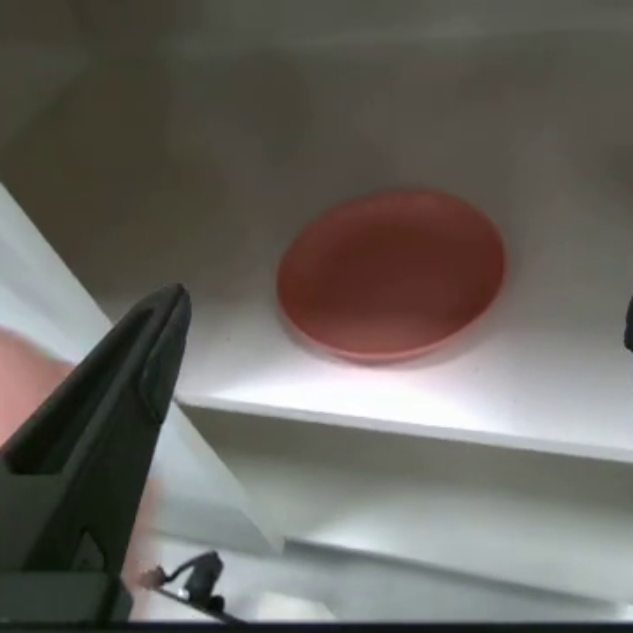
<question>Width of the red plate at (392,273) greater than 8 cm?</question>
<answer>Yes.</answer>
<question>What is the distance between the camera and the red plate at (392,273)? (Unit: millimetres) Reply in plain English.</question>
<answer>The red plate at (392,273) appears at a camera distance of 400 mm.</answer>
